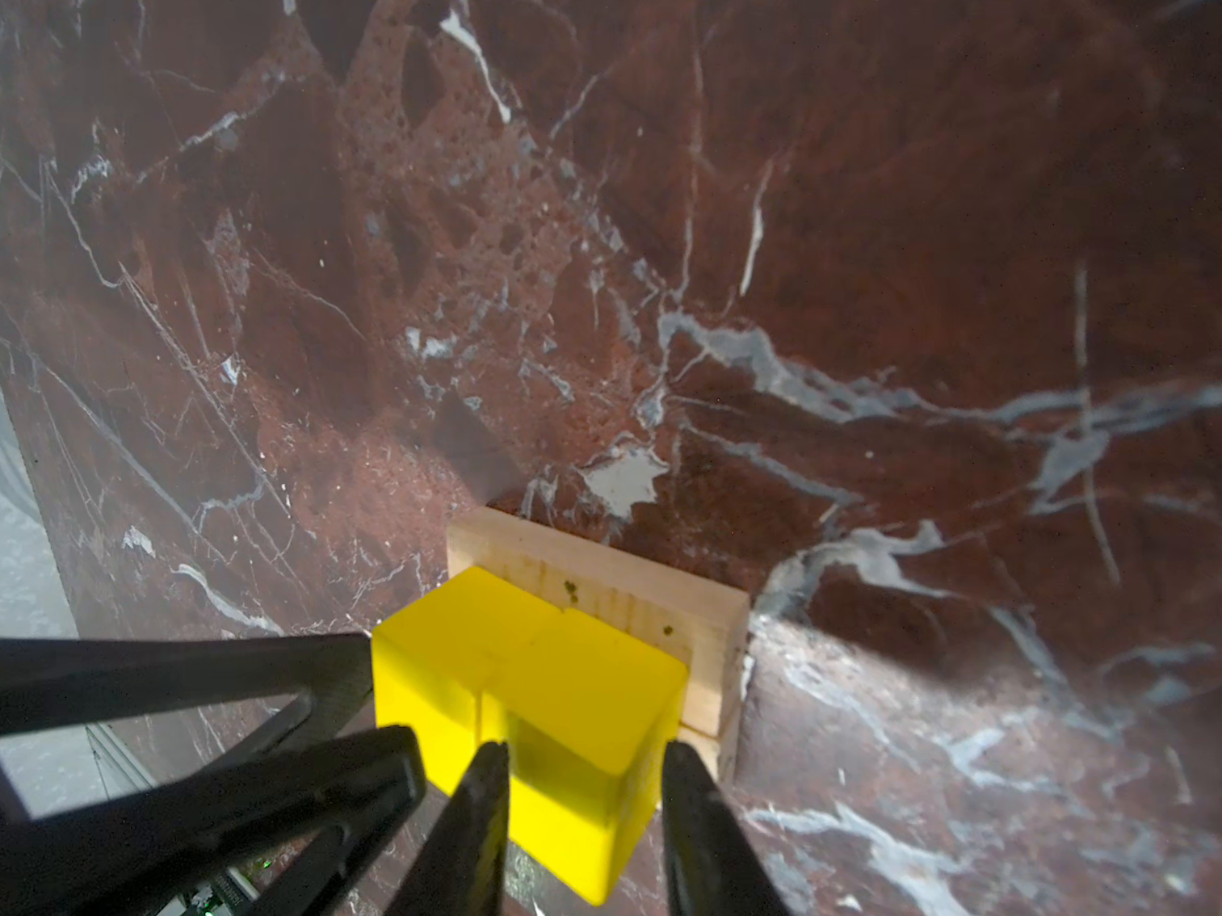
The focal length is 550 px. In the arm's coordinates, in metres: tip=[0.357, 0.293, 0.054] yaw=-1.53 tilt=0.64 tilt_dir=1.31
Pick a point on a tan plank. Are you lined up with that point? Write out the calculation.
Tan plank: at (687, 615)
Where the gripper would land if lowered straight down: (572, 767)
Gap right in the image: about 0.009 m
Gap up in the image: about 0.017 m
Image right, in the arm's axes = (cos(yaw), sin(yaw)) = (cos(-1.53), sin(-1.53)) = (0.041, -0.999)
Image up, in the arm's axes = (-sin(yaw), cos(yaw)) = (0.999, 0.041)
Move = gap right * image right + gap up * image up = 0.009 * (0.041, -0.999) + 0.017 * (0.999, 0.041) = (0.017, -0.008) m
New position = tip + move = (0.357, 0.293) + (0.017, -0.008) = (0.374, 0.285) m
Distance to move = sqrt(0.017^2 + (-0.008)^2) = 0.019 m
Lined up (within 0.02 m)? 0.019 < 0.02, so yes
